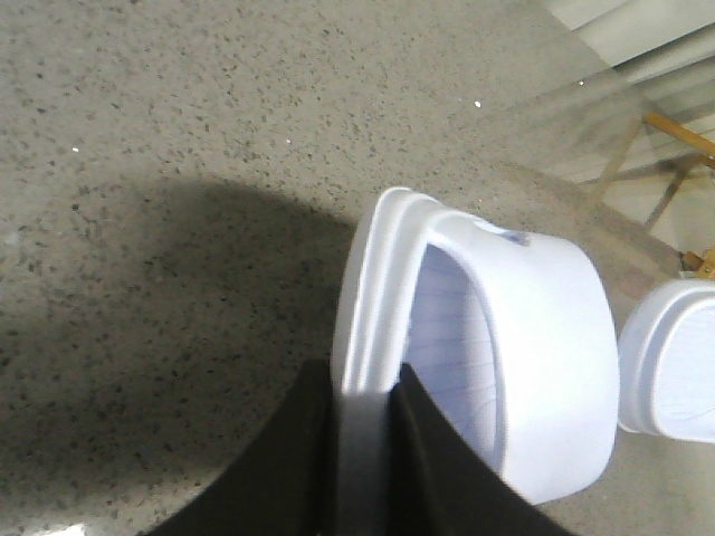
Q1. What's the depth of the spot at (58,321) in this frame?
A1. From the viewpoint of this photo, the spot at (58,321) is 0.162 meters away.

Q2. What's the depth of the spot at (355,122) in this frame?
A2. From the viewpoint of this photo, the spot at (355,122) is 0.295 meters away.

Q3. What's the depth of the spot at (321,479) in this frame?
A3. From the viewpoint of this photo, the spot at (321,479) is 0.089 meters away.

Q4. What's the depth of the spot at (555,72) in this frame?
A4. From the viewpoint of this photo, the spot at (555,72) is 0.594 meters away.

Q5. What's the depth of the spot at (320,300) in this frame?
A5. From the viewpoint of this photo, the spot at (320,300) is 0.245 meters away.

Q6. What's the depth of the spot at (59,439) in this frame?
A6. From the viewpoint of this photo, the spot at (59,439) is 0.156 meters away.

